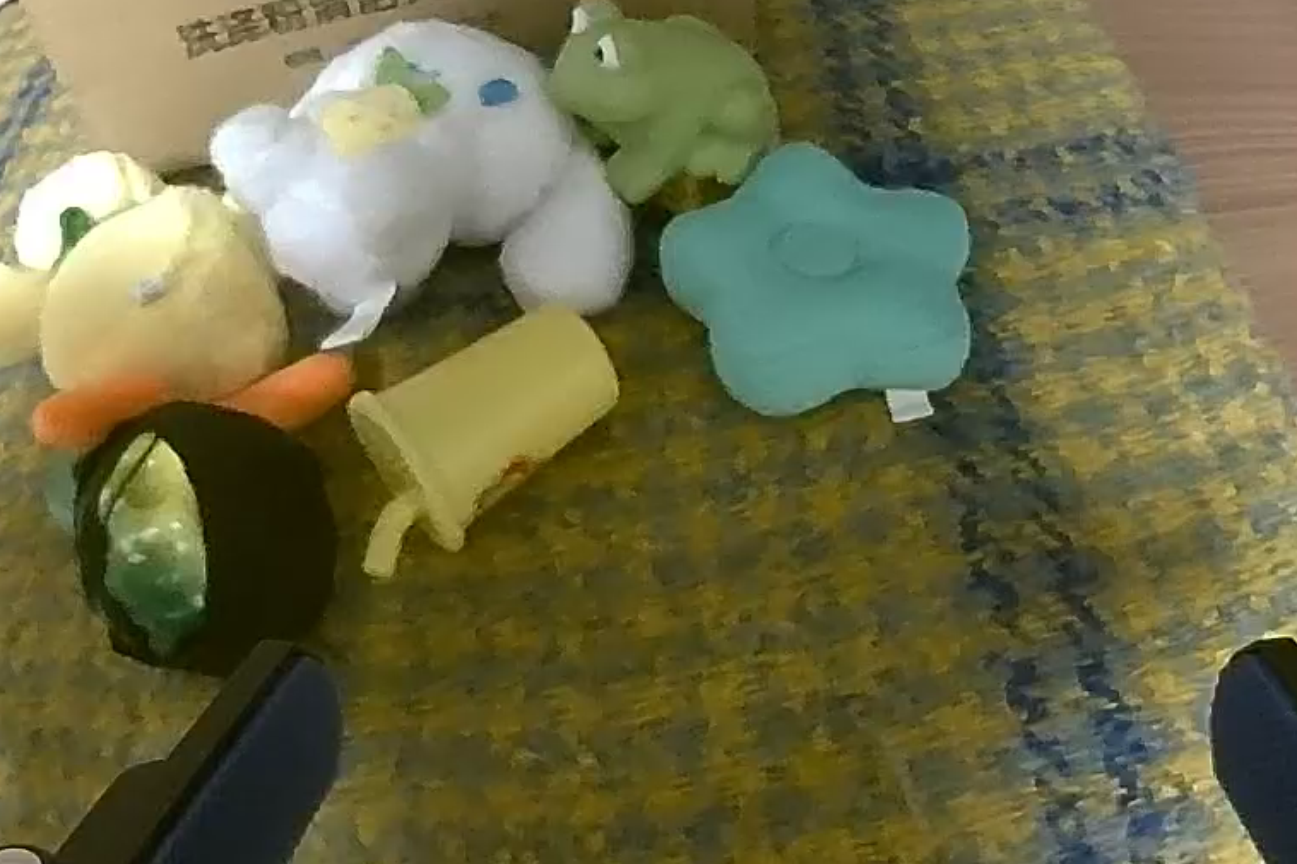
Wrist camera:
Depth estimate for the white plush located at <363, 185>, please.
0.244 m

Let me know the depth of the yellow duck plush located at <144, 293>.
0.215 m

Does a 0.2 m opening suffice to grasp the teal star located at <820, 278> across its width?
yes

